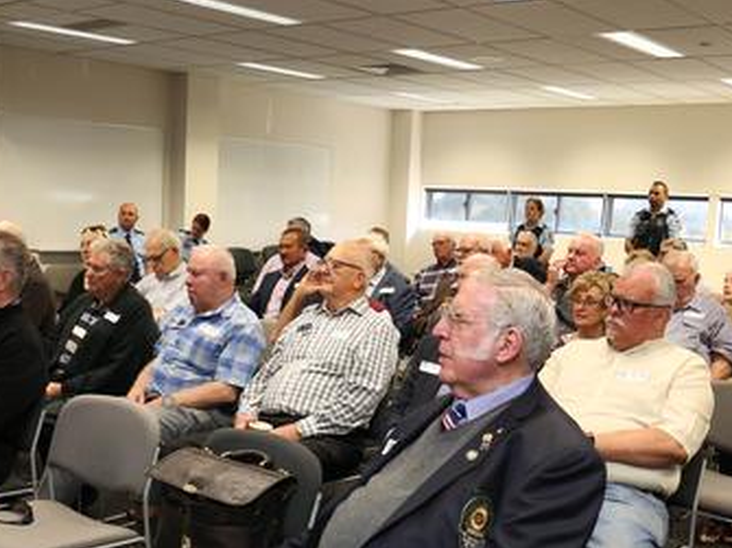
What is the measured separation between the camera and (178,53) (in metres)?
8.91

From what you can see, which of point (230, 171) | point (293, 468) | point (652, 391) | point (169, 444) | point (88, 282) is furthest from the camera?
point (230, 171)

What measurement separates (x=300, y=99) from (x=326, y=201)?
1455mm

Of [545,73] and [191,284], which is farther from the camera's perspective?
[545,73]

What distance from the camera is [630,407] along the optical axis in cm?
299

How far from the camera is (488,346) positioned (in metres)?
1.98

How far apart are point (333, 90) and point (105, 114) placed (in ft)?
9.74

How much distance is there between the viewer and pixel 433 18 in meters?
6.77

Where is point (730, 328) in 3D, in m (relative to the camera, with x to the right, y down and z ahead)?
(1.91, 0.29, 4.90)

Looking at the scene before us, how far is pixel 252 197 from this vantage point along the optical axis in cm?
1155

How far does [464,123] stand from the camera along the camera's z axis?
13.3 metres

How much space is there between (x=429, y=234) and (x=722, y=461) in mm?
9867

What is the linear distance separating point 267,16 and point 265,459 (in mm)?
5036

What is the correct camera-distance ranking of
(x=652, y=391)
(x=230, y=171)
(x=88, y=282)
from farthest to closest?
(x=230, y=171) > (x=88, y=282) > (x=652, y=391)

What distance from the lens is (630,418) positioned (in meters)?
2.99

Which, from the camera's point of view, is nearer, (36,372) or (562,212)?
(36,372)

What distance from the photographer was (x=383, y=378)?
3485 mm

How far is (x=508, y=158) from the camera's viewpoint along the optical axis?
1282 cm

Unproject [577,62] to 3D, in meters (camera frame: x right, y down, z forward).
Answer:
(1.90, -1.91, 8.49)

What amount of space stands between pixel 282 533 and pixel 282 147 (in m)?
9.84

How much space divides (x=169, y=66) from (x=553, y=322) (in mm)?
8594

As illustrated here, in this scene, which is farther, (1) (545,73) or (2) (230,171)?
(2) (230,171)

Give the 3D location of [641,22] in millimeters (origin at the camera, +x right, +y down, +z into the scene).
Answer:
(1934, -1767, 6681)
